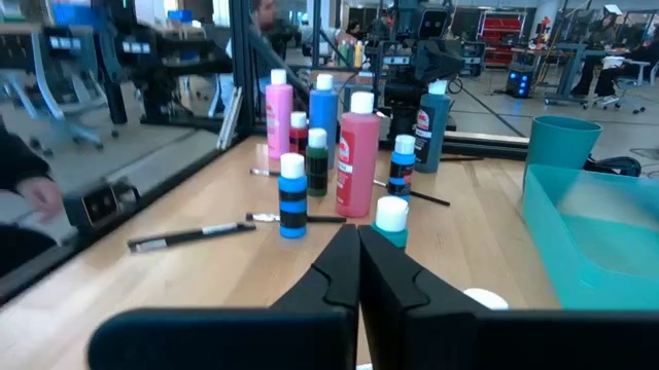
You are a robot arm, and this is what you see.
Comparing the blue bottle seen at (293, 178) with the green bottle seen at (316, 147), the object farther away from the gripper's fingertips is the green bottle.
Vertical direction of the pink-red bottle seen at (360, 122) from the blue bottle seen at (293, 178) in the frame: up
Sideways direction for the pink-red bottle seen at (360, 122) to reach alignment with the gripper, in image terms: left.
